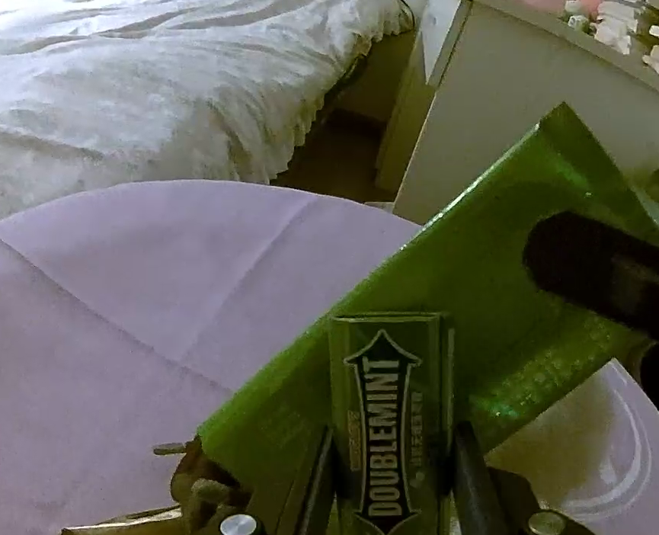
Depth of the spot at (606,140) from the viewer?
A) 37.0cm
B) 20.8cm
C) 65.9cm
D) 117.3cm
C
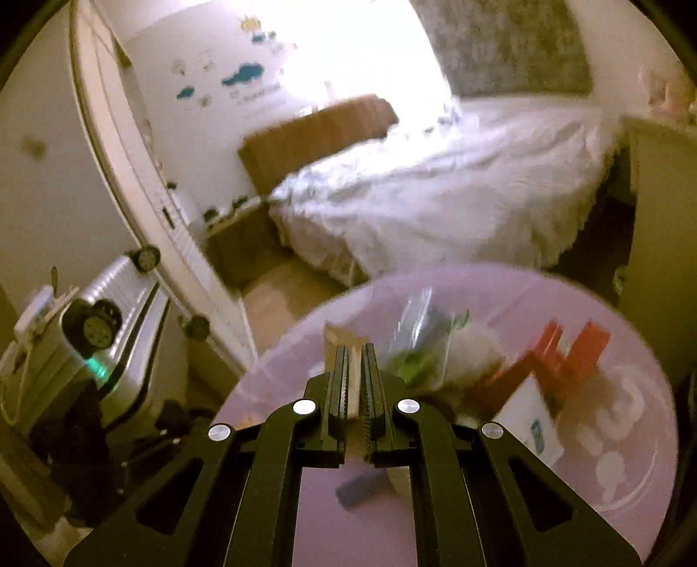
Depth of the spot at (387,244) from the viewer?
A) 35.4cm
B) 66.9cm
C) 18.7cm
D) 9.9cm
B
